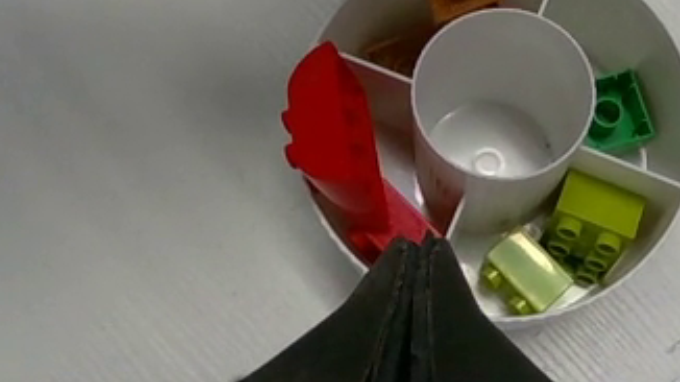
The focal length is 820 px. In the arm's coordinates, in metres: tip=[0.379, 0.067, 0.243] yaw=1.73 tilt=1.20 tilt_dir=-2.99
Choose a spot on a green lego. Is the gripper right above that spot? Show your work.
Green lego: at (595, 218)
Going straight down, the gripper lands at: (422, 361)
Offset right in the picture ~ 0.064 m
Offset up in the picture ~ 0.046 m
Picture right, in the arm's axes = (cos(yaw), sin(yaw)) = (cos(1.73), sin(1.73)) = (-0.159, 0.987)
Picture up, in the arm's axes = (-sin(yaw), cos(yaw)) = (-0.987, -0.159)
Move = offset right * picture right + offset up * picture up = 0.064 * (-0.159, 0.987) + 0.046 * (-0.987, -0.159) = (-0.056, 0.056) m
Target = tip + move = (0.379, 0.067) + (-0.056, 0.056) = (0.323, 0.123) m
Distance to move = sqrt((-0.056)**2 + 0.056**2) = 0.079 m
Lined up (within 0.02 m)? 0.079 >= 0.02, so no
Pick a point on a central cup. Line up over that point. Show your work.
Central cup: at (503, 80)
Going straight down, the gripper lands at: (422, 361)
Offset right in the picture ~ 0.031 m
Offset up in the picture ~ 0.106 m
Picture right, in the arm's axes = (cos(yaw), sin(yaw)) = (cos(1.73), sin(1.73)) = (-0.159, 0.987)
Picture up, in the arm's axes = (-sin(yaw), cos(yaw)) = (-0.987, -0.159)
Move = offset right * picture right + offset up * picture up = 0.031 * (-0.159, 0.987) + 0.106 * (-0.987, -0.159) = (-0.110, 0.014) m
Target = tip + move = (0.379, 0.067) + (-0.110, 0.014) = (0.269, 0.081) m
Distance to move = sqrt((-0.110)**2 + 0.014**2) = 0.111 m
Lined up to begin with (within 0.02 m)? 0.111 >= 0.02, so no
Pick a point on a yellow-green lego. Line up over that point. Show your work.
Yellow-green lego: at (522, 274)
Going straight down, the gripper lands at: (422, 361)
Offset right in the picture ~ 0.039 m
Offset up in the picture ~ 0.028 m
Picture right, in the arm's axes = (cos(yaw), sin(yaw)) = (cos(1.73), sin(1.73)) = (-0.159, 0.987)
Picture up, in the arm's axes = (-sin(yaw), cos(yaw)) = (-0.987, -0.159)
Move = offset right * picture right + offset up * picture up = 0.039 * (-0.159, 0.987) + 0.028 * (-0.987, -0.159) = (-0.034, 0.034) m
Target = tip + move = (0.379, 0.067) + (-0.034, 0.034) = (0.345, 0.101) m
Distance to move = sqrt((-0.034)**2 + 0.034**2) = 0.048 m
Lined up to begin with (within 0.02 m)? 0.048 >= 0.02, so no
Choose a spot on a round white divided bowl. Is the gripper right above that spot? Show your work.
Round white divided bowl: at (480, 134)
Going straight down, the gripper lands at: (422, 361)
Offset right in the picture ~ 0.025 m
Offset up in the picture ~ 0.096 m
Picture right, in the arm's axes = (cos(yaw), sin(yaw)) = (cos(1.73), sin(1.73)) = (-0.159, 0.987)
Picture up, in the arm's axes = (-sin(yaw), cos(yaw)) = (-0.987, -0.159)
Move = offset right * picture right + offset up * picture up = 0.025 * (-0.159, 0.987) + 0.096 * (-0.987, -0.159) = (-0.099, 0.009) m
Target = tip + move = (0.379, 0.067) + (-0.099, 0.009) = (0.280, 0.076) m
Distance to move = sqrt((-0.099)**2 + 0.009**2) = 0.099 m
Lined up (within 0.02 m)? 0.099 >= 0.02, so no
